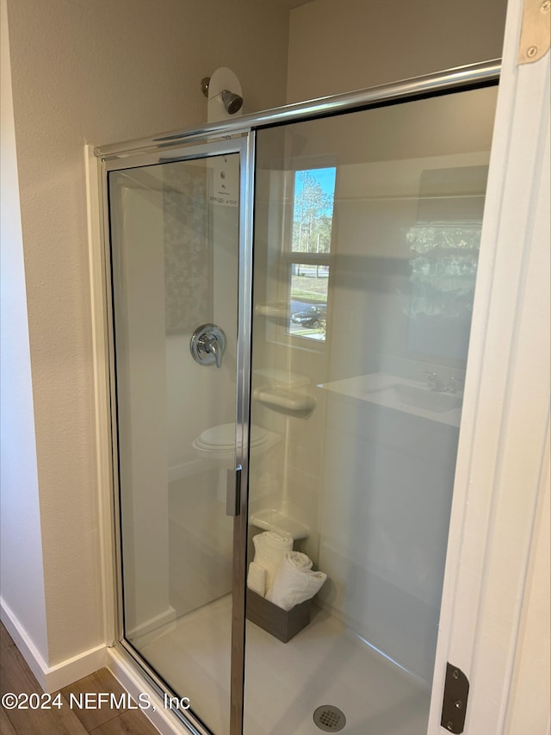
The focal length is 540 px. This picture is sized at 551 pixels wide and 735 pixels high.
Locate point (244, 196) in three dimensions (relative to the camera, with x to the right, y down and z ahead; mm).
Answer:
(-78, -434, 1375)

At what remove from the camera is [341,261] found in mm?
2074

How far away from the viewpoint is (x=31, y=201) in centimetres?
161

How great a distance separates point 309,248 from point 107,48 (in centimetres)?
97

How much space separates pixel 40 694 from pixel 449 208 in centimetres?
218

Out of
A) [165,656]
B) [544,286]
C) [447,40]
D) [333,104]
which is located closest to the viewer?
[544,286]

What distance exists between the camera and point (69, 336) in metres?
1.76

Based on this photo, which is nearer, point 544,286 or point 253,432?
point 544,286

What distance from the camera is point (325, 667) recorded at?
2047mm

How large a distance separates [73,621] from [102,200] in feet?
4.89

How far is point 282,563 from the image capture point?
2.19m

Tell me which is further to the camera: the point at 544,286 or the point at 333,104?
the point at 333,104

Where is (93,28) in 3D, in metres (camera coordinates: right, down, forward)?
(-0.55, -1.02, 1.62)

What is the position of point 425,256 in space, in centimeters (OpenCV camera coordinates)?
(50, -37, 179)

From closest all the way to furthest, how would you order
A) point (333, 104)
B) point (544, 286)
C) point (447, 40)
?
1. point (544, 286)
2. point (333, 104)
3. point (447, 40)

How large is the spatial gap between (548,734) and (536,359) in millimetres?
438

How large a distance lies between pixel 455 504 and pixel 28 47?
64.5 inches

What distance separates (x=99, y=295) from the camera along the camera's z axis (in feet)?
5.92

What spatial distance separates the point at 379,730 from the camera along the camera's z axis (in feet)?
5.90

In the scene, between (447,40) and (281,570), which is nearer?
(447,40)

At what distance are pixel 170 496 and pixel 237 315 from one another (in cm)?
91

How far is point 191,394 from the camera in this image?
2.05 meters

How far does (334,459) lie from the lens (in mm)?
2225
